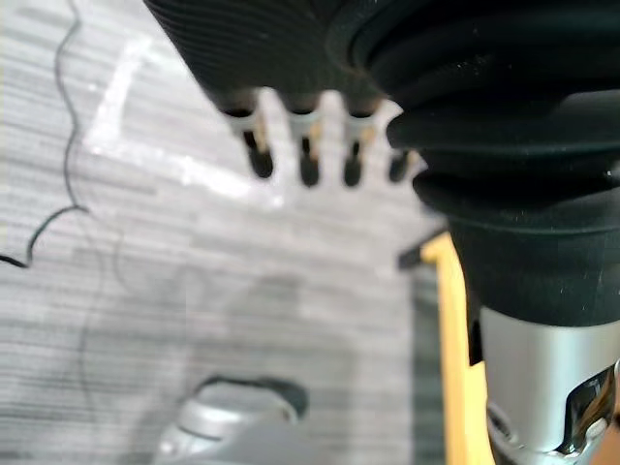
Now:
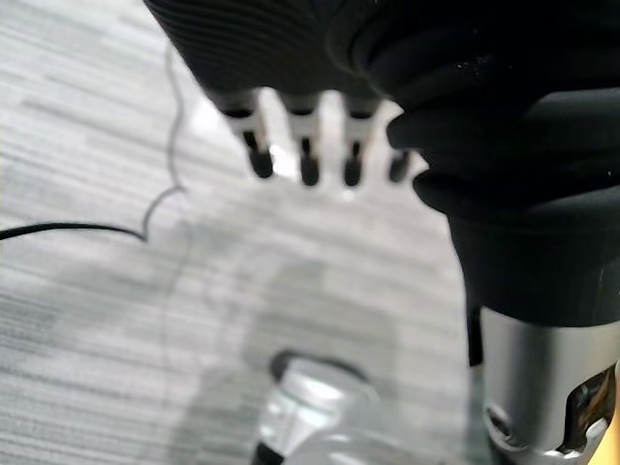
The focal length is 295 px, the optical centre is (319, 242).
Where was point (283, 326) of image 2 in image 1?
[212, 349]
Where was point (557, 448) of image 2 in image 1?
on the gripper
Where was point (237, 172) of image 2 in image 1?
[148, 189]
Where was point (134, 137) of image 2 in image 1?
[18, 159]
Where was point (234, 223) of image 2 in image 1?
[147, 244]
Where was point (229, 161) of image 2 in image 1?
[133, 178]
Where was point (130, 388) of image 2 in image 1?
[33, 446]
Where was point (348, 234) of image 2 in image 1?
[277, 243]
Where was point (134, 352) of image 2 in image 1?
[33, 404]
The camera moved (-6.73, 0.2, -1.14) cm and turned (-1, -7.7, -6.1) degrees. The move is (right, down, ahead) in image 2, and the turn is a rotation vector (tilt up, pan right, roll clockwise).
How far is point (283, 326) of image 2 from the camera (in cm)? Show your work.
In image 1: (212, 349)
Lens distortion: small
With the camera's turn undone = (212, 349) rotated by (1, 7.7, 6.1) degrees = (246, 330)
Disparity in x = 246 - 283 = -37 px
Pixels from centre = 246 - 319 = -73 px
Depth = (focal length * move right - pixels from centre * move ahead) / disparity = (295 * (-6.73) - (-73) * (-1.14)) / (-37) = (-1985.35 - 83.22) / (-37) = -2068.57 / (-37) = 55.9 cm
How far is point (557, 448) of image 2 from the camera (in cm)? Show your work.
In image 1: it moves with the camera, so can't triangulate
Depth ~ 7.8 cm
